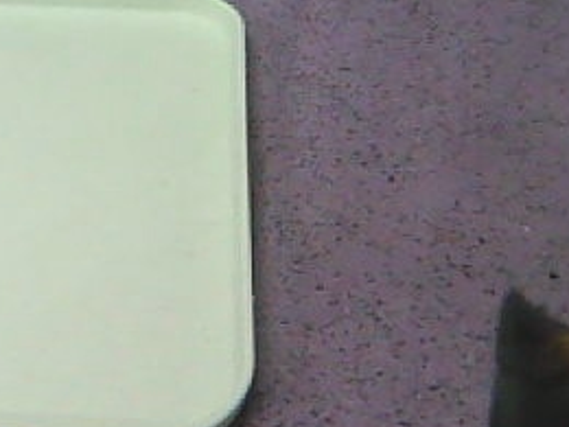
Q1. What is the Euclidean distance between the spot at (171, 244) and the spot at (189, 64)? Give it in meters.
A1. around 0.119 m

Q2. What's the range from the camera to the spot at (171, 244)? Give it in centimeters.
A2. around 39.2 cm

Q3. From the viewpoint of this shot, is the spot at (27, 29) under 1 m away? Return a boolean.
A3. true

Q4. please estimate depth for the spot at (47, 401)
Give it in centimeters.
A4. around 33.3 cm

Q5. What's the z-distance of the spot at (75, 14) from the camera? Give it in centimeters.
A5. around 50.5 cm

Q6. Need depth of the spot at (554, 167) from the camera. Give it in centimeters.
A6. around 45.1 cm

